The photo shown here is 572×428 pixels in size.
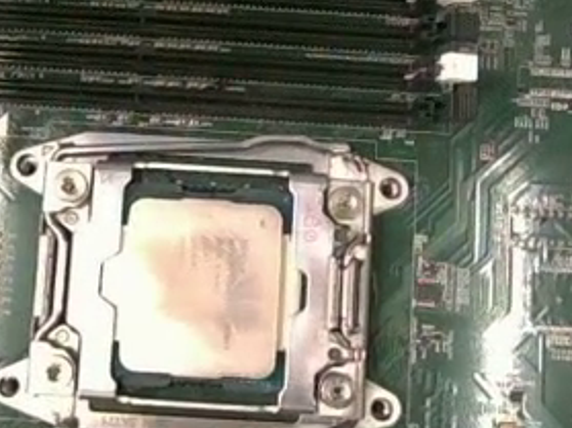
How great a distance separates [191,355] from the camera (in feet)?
0.652

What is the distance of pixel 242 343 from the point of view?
0.657 feet

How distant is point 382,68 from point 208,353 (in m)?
0.085

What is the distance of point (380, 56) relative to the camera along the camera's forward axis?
0.704 feet

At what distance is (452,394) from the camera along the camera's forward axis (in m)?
0.213

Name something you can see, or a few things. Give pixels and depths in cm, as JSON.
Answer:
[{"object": "board", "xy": [548, 265], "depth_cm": 21.8}]

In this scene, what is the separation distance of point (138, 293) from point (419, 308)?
72 millimetres

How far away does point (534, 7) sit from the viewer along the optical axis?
22.2cm

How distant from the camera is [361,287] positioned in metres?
0.207

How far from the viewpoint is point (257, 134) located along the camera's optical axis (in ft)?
0.691

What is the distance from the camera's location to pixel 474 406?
213 millimetres

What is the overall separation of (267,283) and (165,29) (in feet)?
0.231

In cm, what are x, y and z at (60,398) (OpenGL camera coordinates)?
(-5.6, -4.6, -20.0)

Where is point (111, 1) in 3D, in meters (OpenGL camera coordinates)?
(-0.046, 0.056, -0.209)

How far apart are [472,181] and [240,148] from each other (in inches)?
2.40
